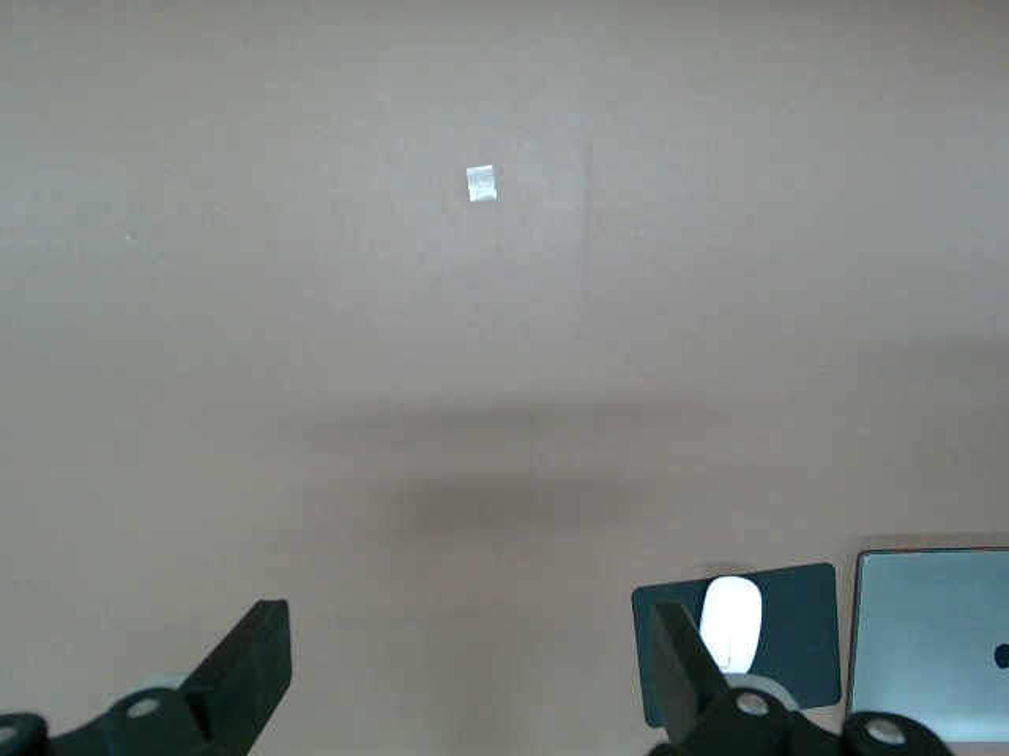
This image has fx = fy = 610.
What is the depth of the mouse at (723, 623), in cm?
61.0
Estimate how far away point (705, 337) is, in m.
0.57
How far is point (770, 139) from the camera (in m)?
0.54
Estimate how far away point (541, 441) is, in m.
0.59
